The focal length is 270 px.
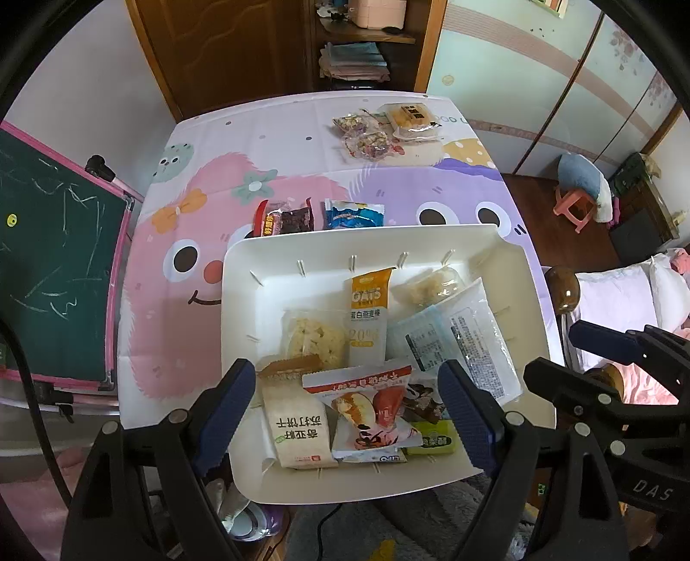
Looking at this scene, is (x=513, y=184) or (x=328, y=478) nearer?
(x=328, y=478)

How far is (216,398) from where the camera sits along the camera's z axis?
82 millimetres

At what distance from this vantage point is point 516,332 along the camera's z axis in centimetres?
25.8

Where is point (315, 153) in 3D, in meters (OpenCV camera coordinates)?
(-0.045, -0.229, 0.393)

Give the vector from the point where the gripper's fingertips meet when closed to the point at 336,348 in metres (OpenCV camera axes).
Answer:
(-0.007, 0.022, 0.136)

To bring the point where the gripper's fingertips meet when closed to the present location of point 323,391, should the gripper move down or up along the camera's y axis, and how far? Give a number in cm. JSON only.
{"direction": "down", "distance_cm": 5.0}

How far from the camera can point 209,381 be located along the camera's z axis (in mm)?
279

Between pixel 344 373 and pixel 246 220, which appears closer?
pixel 344 373

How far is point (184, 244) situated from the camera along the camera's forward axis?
0.338 meters

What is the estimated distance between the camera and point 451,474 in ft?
0.604

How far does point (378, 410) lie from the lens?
0.205 m

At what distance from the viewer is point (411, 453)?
239 millimetres

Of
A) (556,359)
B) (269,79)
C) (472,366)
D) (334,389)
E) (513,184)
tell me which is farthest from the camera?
(513,184)

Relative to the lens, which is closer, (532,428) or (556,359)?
(532,428)

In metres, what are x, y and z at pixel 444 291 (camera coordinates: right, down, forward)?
(0.111, -0.001, 0.277)

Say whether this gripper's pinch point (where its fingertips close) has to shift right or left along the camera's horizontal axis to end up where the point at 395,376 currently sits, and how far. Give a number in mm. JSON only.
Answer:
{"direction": "right", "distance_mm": 44}

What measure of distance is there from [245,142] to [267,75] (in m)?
1.134

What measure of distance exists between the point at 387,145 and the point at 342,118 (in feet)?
0.313

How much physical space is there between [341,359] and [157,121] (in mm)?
1601

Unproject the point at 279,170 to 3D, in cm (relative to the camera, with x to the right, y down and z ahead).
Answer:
(-10.1, -19.3, 38.1)

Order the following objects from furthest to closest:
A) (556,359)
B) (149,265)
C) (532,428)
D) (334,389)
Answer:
(149,265)
(556,359)
(334,389)
(532,428)

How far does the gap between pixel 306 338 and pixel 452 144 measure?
0.430 metres

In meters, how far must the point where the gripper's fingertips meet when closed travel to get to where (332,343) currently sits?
0.138

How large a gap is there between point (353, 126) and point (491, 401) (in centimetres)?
44.2

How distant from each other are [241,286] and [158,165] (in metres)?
0.399

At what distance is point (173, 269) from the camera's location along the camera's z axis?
1.068ft

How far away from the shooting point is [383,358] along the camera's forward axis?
25.4 cm
